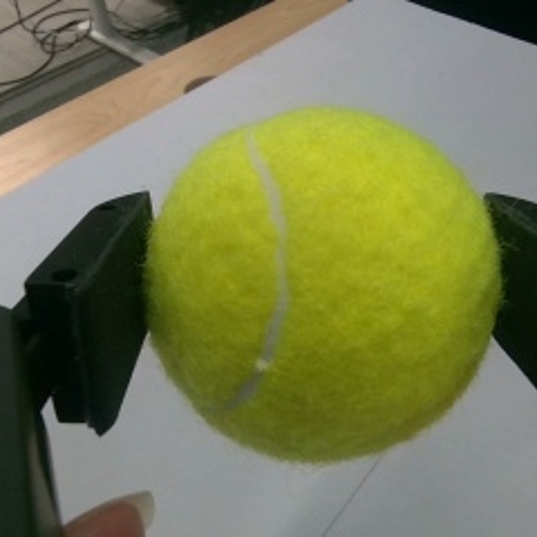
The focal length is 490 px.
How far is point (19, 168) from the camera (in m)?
0.393
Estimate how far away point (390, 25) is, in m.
0.508
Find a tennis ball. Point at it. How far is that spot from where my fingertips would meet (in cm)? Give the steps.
Where the fingertips would meet: at (305, 247), depth ≈ 10.8 cm
Tennis ball: at (325, 283), depth ≈ 7.7 cm
Forward = object depth − fingertip depth = 7.7 − 10.8 = -3.1 cm
Right of the fingertips ≈ 0.2 cm
Down from the fingertips ≈ 0.7 cm
Total distance = √(forward² + right² + down²) = √((-3.1)² + 0.2² + 0.7²) = 3.2 cm
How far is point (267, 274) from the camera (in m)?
0.078
